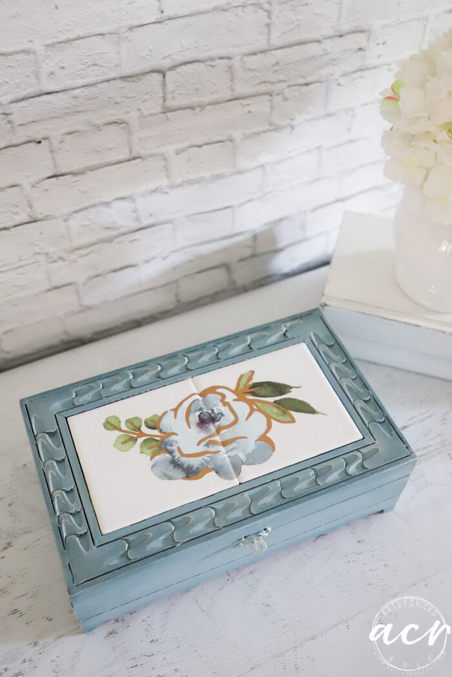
[request] Estimate the distance that separates the box lid near 175,425 and the blue wooden box near 232,507.
A. 15.7 centimeters
B. 8.7 centimeters
[reply] B. 8.7 centimeters
[request] How long is the box lid in actual size?
A. 17.5 centimeters
B. 11.4 centimeters
C. 26.9 centimeters
D. 41.3 centimeters
[reply] C. 26.9 centimeters
[request] What size is the blue wooden box along its longest edge?
A. 15.6 centimeters
B. 27.1 centimeters
C. 81.7 centimeters
D. 47.1 centimeters
[reply] B. 27.1 centimeters
